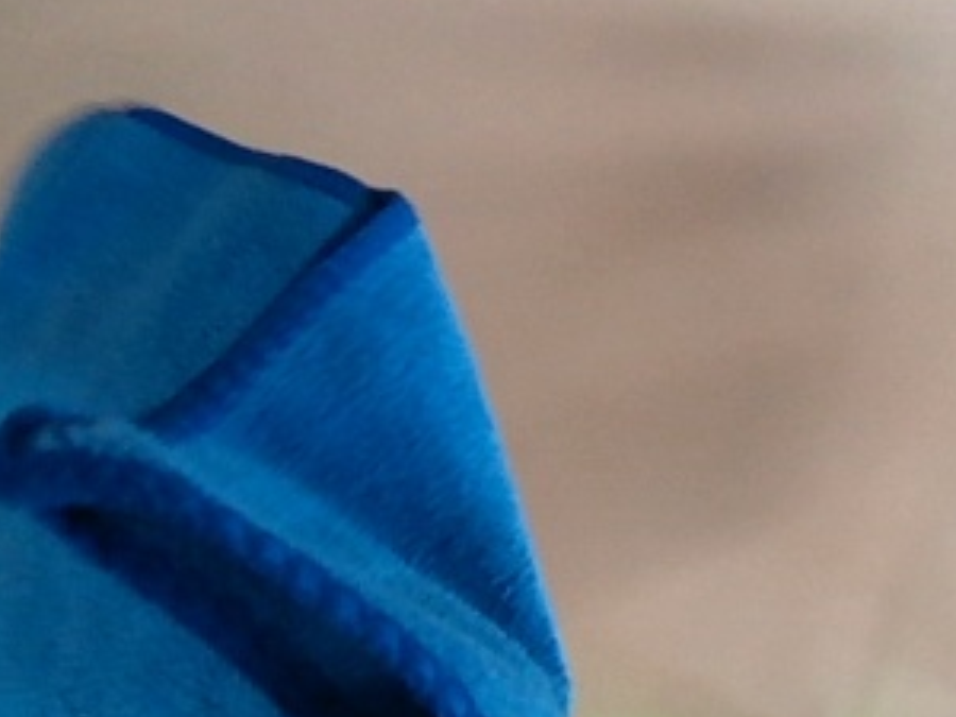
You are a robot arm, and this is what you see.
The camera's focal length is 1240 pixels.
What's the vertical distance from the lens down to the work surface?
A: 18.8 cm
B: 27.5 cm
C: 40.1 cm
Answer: C
